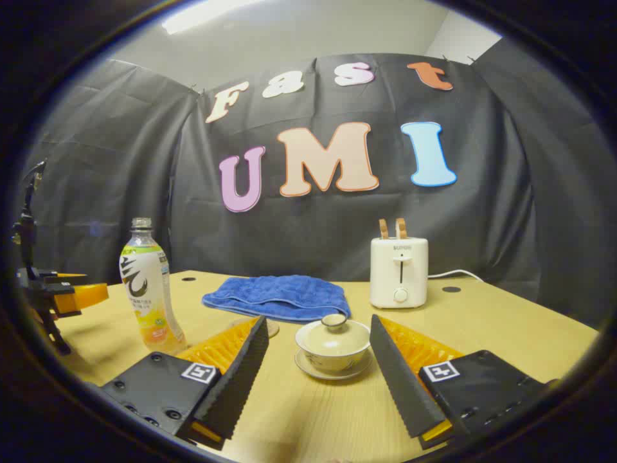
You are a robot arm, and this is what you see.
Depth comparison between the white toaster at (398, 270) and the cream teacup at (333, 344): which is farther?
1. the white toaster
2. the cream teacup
1
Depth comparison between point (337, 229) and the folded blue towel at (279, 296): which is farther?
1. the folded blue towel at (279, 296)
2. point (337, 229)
2
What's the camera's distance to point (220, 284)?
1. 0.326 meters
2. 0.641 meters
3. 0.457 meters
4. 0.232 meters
2
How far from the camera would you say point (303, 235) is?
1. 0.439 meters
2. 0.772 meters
2
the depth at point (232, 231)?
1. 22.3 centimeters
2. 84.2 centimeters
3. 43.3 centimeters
2
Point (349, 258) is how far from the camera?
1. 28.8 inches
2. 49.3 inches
1
